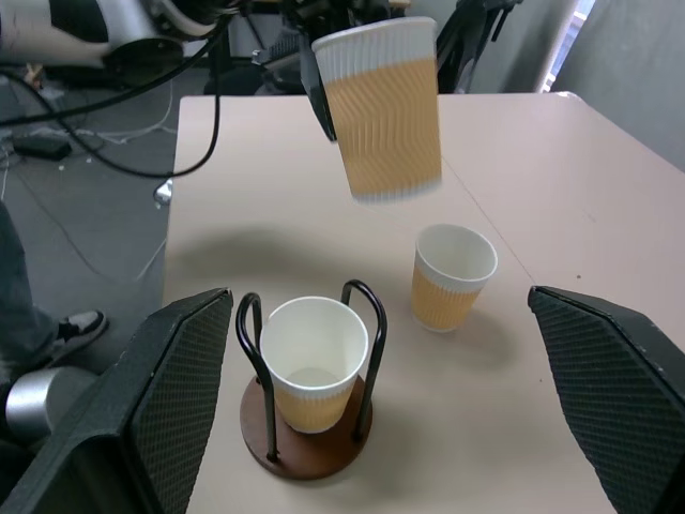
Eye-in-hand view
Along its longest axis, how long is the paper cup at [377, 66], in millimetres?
approx. 91 millimetres
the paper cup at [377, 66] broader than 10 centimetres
no
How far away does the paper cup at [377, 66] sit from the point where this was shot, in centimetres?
approx. 21.5 centimetres
